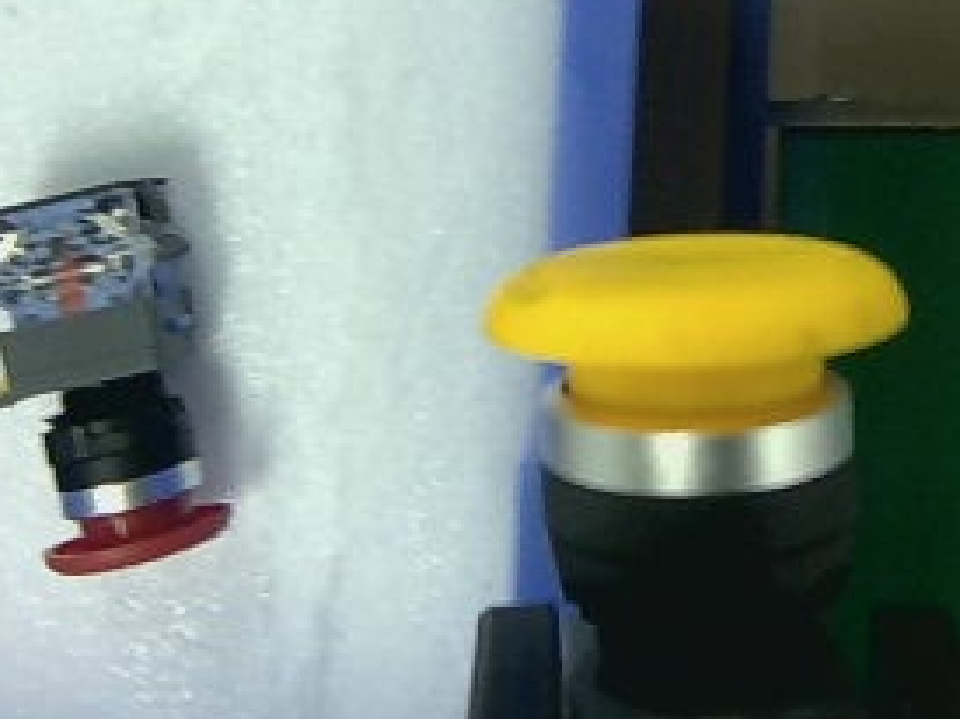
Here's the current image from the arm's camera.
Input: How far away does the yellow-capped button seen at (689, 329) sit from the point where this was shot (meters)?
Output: 0.141 m.
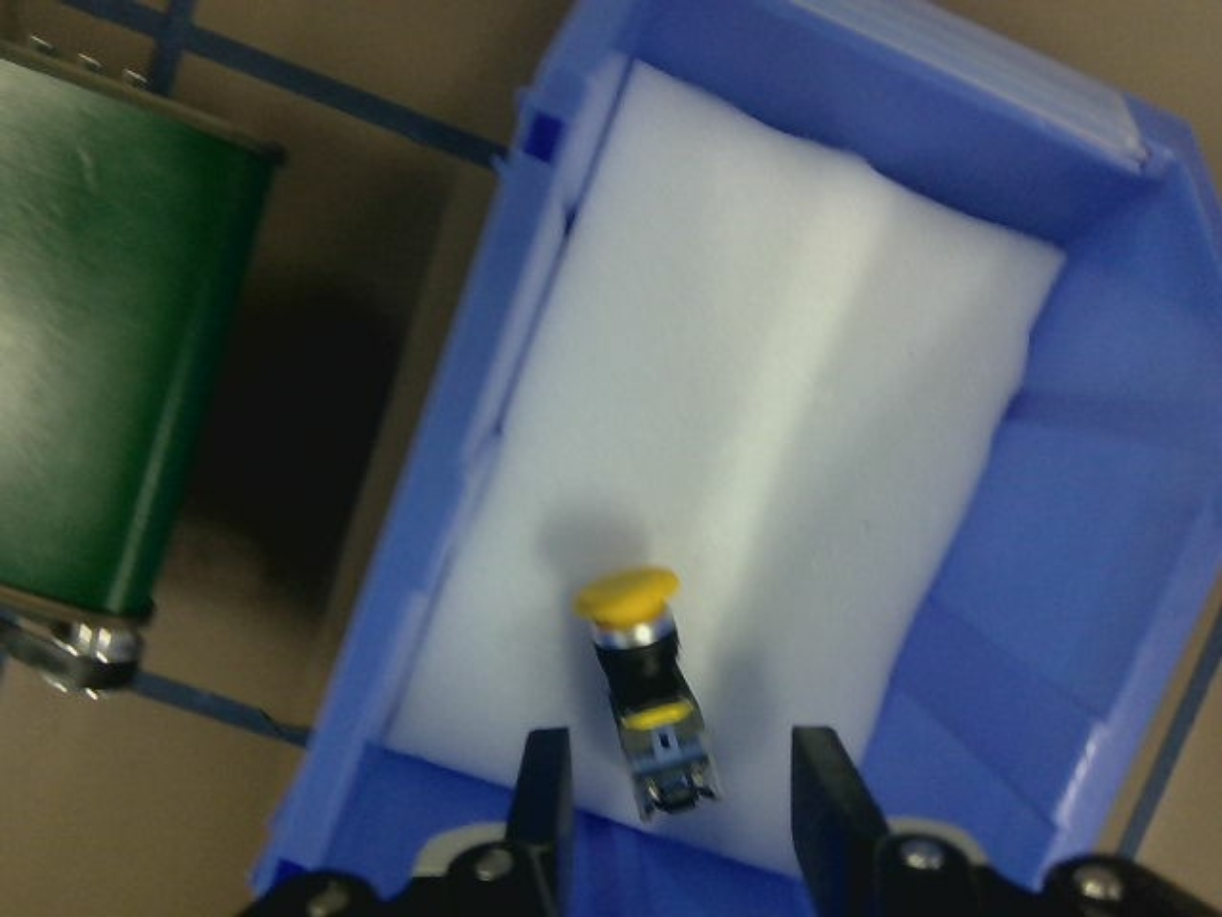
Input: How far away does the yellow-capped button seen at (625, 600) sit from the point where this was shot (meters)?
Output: 0.305 m.
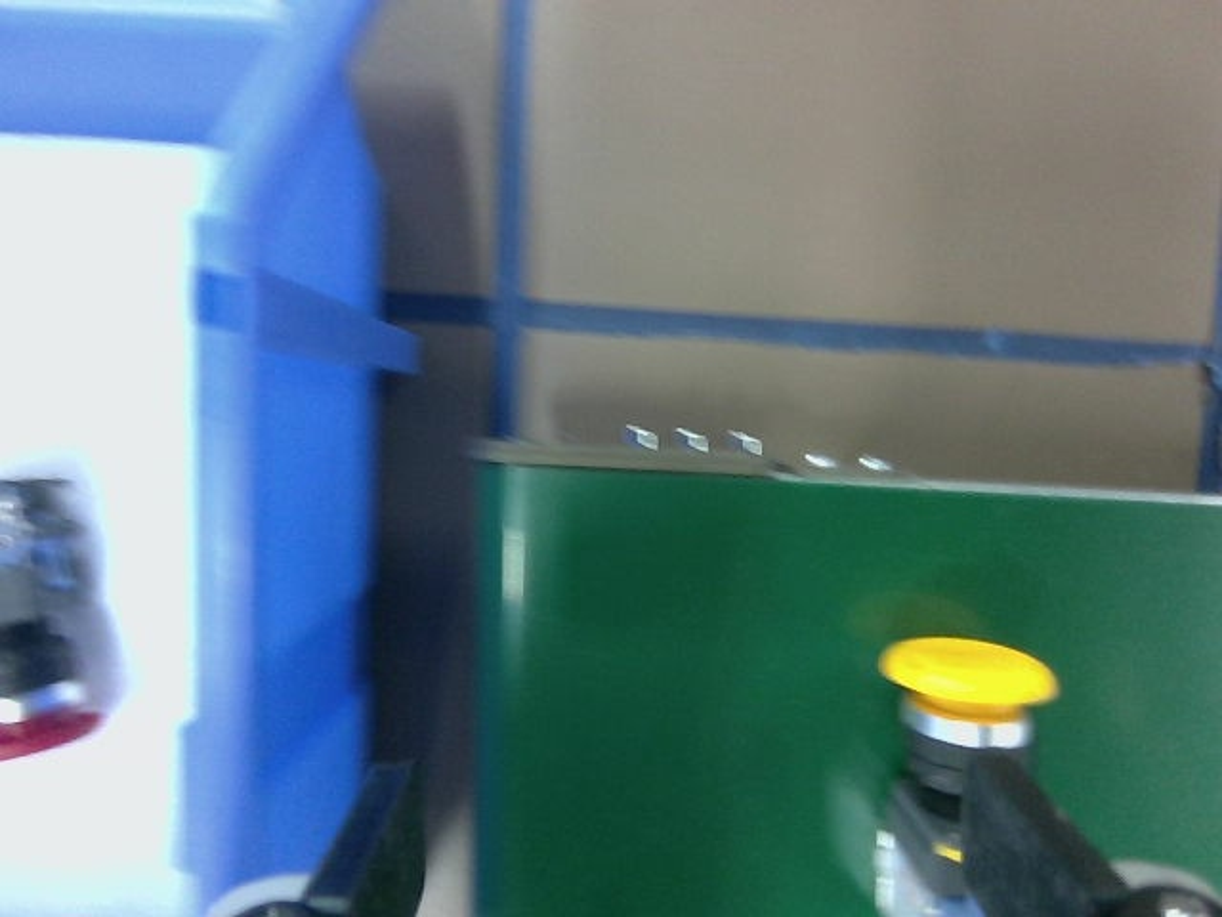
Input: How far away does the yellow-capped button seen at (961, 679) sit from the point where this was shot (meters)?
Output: 0.225 m.
